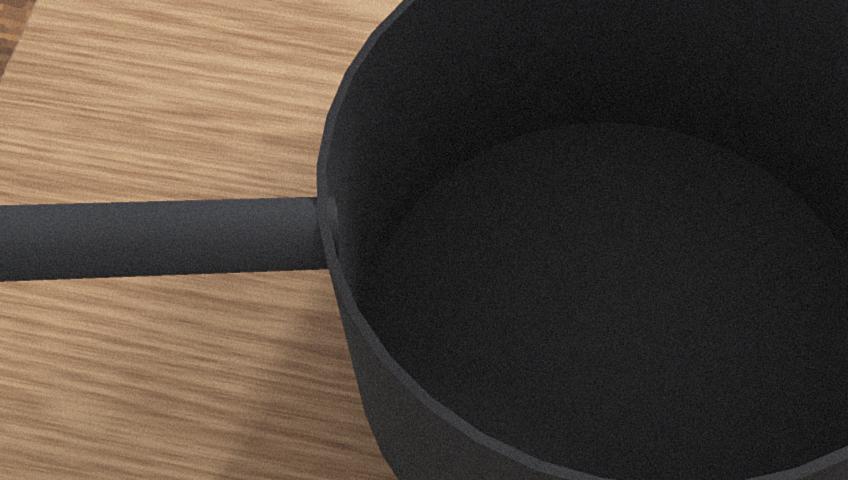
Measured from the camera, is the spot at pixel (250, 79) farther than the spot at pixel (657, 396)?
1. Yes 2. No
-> 1
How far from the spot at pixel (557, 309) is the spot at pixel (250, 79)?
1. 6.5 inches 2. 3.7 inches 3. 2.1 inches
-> 1
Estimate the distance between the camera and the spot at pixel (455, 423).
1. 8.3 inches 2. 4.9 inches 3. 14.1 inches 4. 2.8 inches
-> 3
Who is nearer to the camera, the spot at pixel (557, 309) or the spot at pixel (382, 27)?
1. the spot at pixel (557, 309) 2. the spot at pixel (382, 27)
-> 2
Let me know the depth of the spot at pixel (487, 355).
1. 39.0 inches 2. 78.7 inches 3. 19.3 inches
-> 3
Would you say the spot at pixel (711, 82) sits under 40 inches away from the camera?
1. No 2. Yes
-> 2
